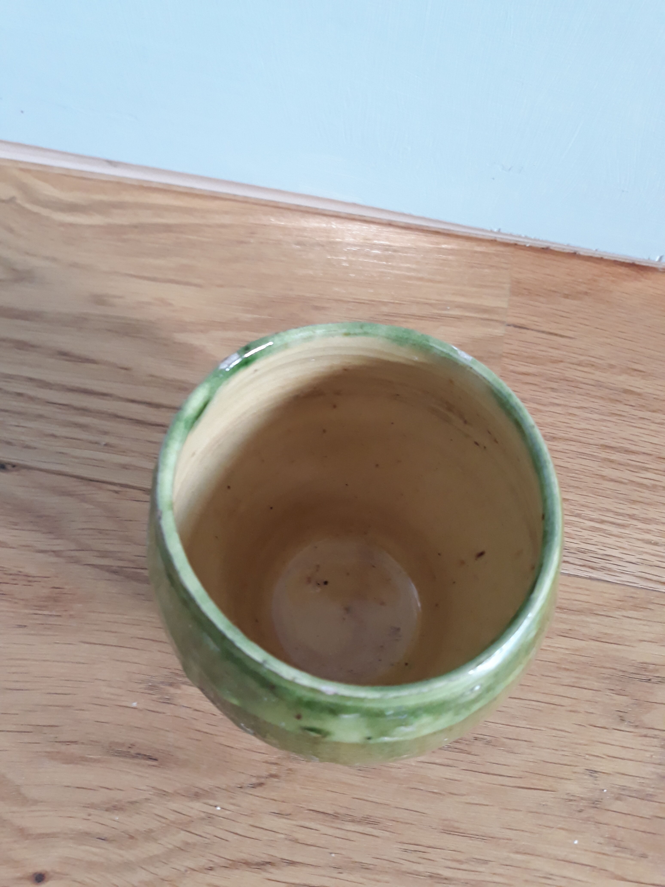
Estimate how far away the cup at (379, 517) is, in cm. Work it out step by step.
Edge pixels: (354, 322), (354, 763)
Real span ≈ 14.4 cm
Apparent span = 763 − 322 = 441 px
Focal length ≈ 690 px
Distance from the camera = focal length × real span ÷ apparent span = 690 × 14.4 ÷ 441 = 22.5 cm
